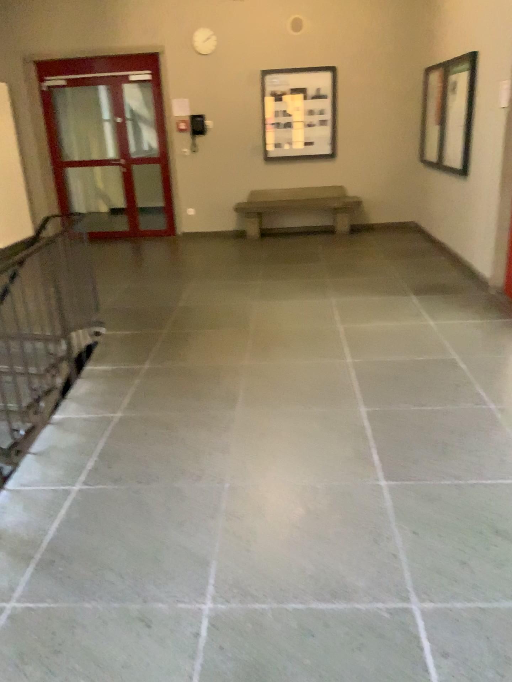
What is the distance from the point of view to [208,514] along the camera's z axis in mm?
2369

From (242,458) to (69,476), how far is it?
0.81m

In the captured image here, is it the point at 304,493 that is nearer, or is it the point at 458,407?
the point at 304,493

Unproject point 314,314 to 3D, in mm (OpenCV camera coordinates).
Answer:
(482, -155, 4605)

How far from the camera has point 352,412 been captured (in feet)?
10.1

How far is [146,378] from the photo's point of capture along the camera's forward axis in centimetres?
364

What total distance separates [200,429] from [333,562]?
1.16 meters

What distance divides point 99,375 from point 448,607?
257cm

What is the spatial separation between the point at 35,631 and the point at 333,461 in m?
1.41

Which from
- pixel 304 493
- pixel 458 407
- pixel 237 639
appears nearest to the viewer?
pixel 237 639

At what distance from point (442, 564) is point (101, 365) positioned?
2.60 meters

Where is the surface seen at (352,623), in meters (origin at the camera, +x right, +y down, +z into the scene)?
(0.31, 0.92, 1.81)

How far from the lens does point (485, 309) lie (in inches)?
178

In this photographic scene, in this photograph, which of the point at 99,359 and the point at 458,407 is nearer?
the point at 458,407

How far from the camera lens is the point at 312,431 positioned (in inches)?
115

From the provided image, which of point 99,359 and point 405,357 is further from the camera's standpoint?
point 99,359

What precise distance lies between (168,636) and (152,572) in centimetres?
29

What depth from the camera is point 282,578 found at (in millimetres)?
2012

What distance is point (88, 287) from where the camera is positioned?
13.3 ft

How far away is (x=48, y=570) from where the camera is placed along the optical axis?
2.10 metres

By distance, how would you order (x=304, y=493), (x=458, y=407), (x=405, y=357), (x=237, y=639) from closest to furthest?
(x=237, y=639), (x=304, y=493), (x=458, y=407), (x=405, y=357)

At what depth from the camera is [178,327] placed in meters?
4.46

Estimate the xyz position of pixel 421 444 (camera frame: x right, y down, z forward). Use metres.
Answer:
(0.80, 0.54, 2.75)
